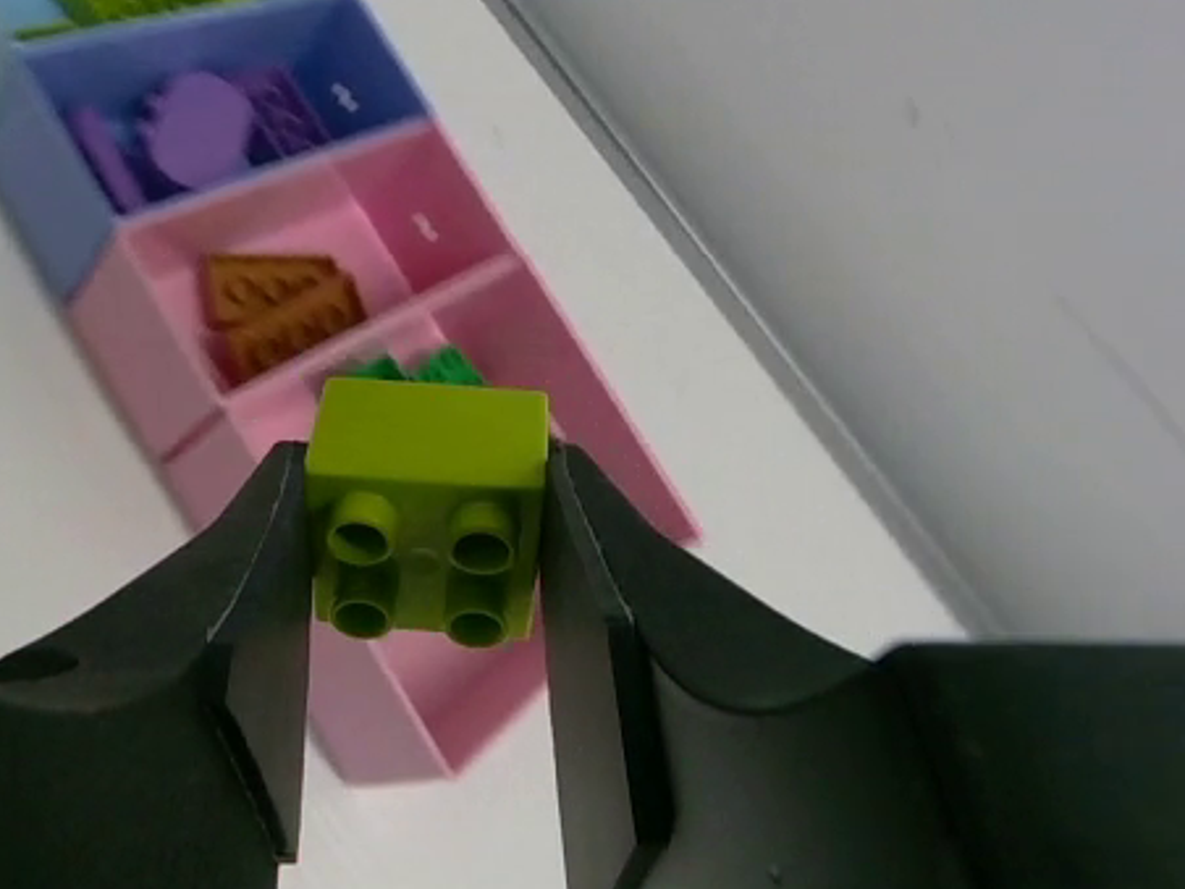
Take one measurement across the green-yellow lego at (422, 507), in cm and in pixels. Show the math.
Actual span ~ 3.3 cm
Endpoints: (411, 628), (433, 387)
Span in pixels = sqrt((433 - 411)**2 + (628 - 387)**2) = 242 px
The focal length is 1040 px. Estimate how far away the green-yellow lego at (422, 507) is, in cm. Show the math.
Depth = focal length * actual span / span in pixels = 1040 * 3.3 / 242 = 14.2 cm
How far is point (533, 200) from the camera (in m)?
0.593
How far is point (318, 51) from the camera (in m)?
0.498
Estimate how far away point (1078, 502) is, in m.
0.637
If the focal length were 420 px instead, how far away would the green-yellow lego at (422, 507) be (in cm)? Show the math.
Depth = focal length * actual span / span in pixels = 420 * 3.3 / 242 = 5.7 cm
